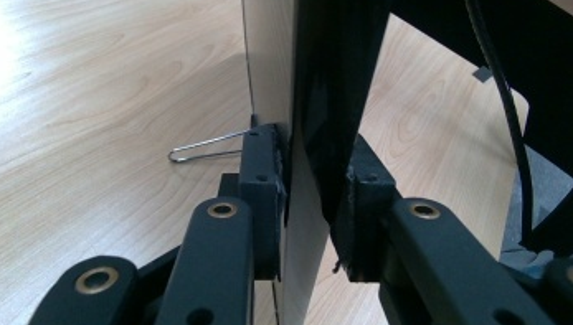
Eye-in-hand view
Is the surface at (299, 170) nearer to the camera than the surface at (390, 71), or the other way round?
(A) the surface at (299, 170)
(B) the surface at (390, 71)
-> (A) the surface at (299, 170)
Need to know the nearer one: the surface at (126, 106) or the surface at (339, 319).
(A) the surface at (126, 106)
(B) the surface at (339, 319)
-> (B) the surface at (339, 319)
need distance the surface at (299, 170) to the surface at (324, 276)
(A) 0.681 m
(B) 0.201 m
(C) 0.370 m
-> (B) 0.201 m
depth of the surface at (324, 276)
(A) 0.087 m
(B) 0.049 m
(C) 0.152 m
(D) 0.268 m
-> (D) 0.268 m
